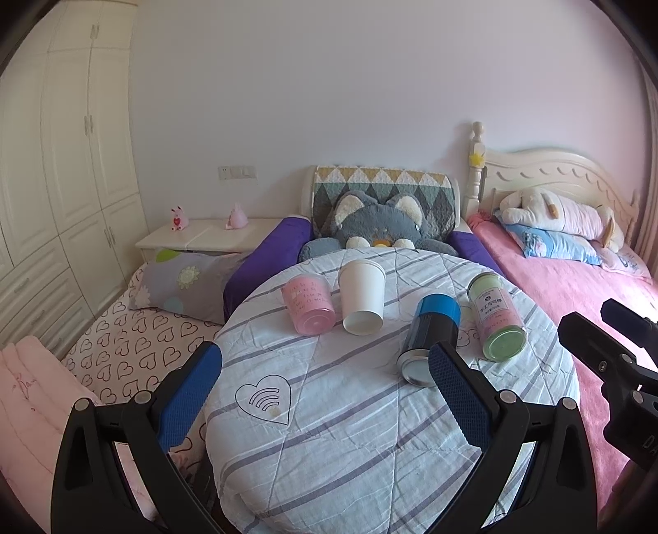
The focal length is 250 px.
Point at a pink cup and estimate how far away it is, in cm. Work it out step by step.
Location: (307, 293)
Opposite edges: (300, 274), (321, 333)
Apparent size = √((321 − 300)² + (333 − 274)²) = 63 px
Real size ≈ 8.6 cm
Depth = focal length × real size / apparent size = 250 × 8.6 / 63 = 34.1 cm
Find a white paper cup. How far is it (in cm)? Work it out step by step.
Location: (362, 279)
Opposite edges: (362, 259), (362, 335)
Apparent size = 335 − 259 = 76 px
Real size ≈ 11.0 cm
Depth = focal length × real size / apparent size = 250 × 11.0 / 76 = 36.2 cm
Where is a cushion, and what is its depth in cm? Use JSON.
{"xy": [538, 243], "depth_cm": 80.9}
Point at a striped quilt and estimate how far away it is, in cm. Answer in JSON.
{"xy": [318, 438], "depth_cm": 20.8}
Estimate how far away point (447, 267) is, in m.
0.482
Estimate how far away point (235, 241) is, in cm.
121.3
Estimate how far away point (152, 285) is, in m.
1.018
